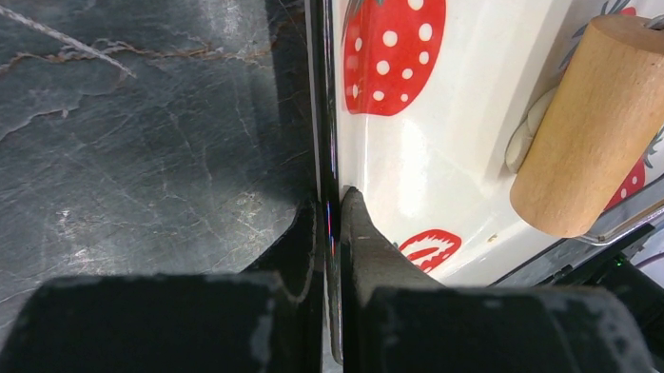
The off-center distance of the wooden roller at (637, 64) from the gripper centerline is 4.4 in to the right.
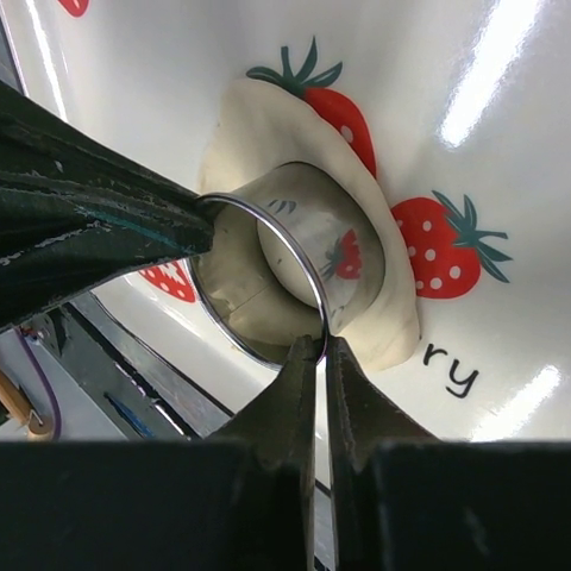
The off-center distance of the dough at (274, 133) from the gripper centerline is 0.6 in to the left.
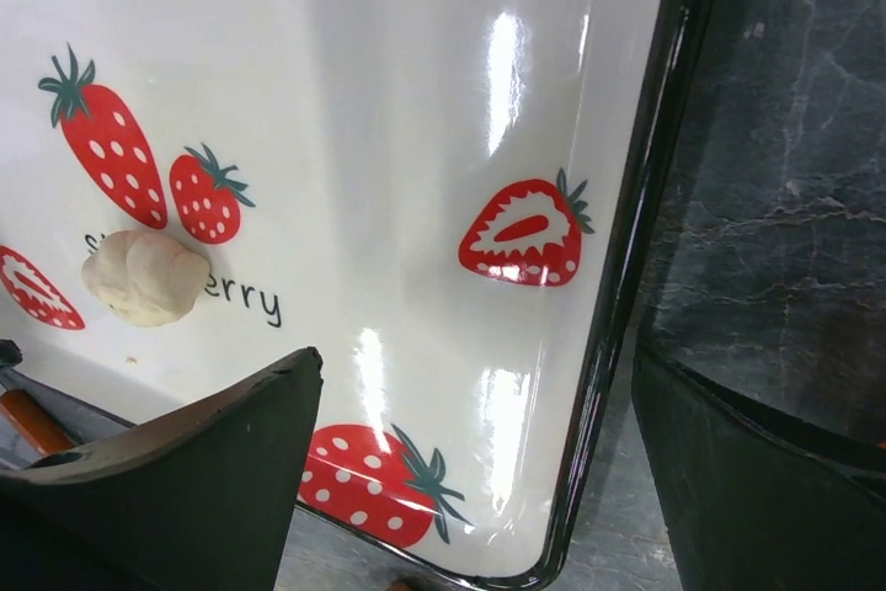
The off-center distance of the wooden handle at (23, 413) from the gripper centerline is 12.2 in to the left.
